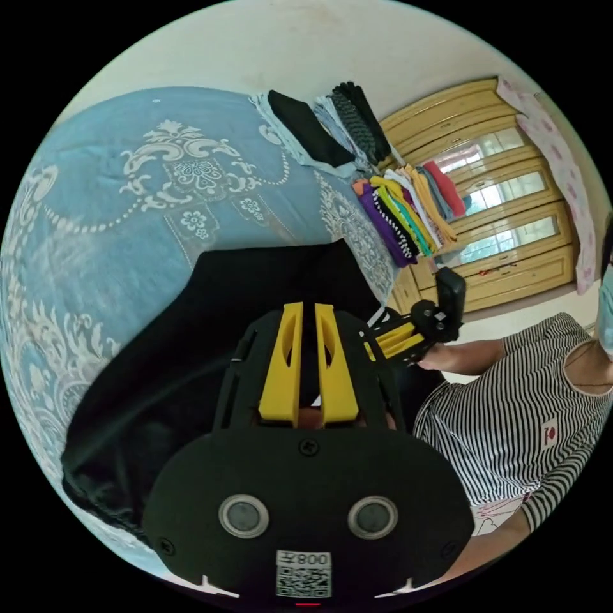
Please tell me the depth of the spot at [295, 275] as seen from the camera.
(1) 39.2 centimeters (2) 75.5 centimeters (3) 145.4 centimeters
1
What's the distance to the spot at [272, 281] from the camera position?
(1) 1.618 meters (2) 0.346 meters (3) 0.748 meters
2
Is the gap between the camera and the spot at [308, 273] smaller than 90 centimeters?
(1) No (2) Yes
2
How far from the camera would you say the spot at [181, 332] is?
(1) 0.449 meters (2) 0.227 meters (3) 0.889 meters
2
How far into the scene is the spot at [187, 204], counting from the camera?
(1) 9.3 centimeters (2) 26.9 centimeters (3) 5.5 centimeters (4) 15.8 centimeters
2
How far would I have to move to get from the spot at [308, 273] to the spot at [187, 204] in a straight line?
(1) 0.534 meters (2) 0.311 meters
2
